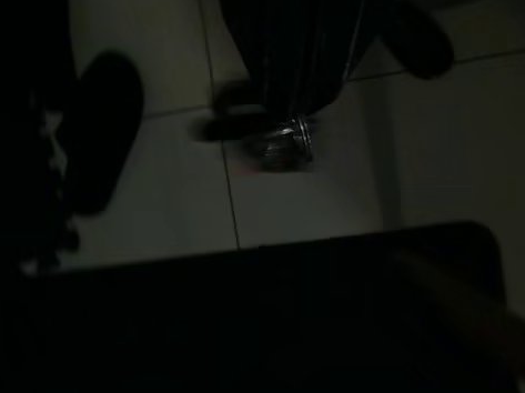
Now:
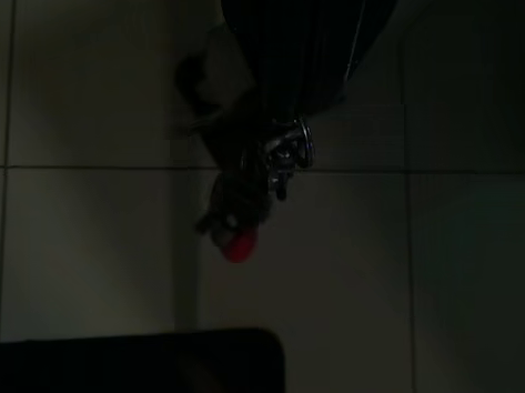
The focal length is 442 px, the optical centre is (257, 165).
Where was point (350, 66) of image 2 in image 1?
on the gripper
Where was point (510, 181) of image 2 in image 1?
out of view
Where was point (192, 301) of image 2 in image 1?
[392, 204]
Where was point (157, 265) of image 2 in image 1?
[354, 174]
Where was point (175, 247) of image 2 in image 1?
[369, 155]
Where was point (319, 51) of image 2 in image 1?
on the gripper
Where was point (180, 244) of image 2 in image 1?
[373, 152]
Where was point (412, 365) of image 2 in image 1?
out of view
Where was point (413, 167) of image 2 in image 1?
out of view
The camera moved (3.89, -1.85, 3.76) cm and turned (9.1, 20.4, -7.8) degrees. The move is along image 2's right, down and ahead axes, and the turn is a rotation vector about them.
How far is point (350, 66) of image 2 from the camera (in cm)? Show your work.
Match in image 1: it moves with the camera, so can't triangulate
Depth ≈ 8.6 cm
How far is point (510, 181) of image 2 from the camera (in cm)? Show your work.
Match in image 1: out of view, so can't triangulate
Depth ≈ 77.6 cm
